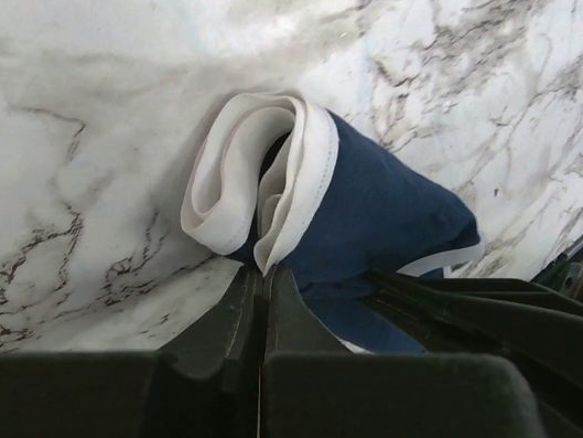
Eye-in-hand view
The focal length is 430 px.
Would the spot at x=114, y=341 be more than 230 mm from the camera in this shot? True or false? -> False
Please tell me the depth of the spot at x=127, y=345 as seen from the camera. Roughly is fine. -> Roughly 151 mm
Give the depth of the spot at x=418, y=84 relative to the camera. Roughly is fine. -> Roughly 201 mm
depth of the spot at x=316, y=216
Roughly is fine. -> Roughly 157 mm
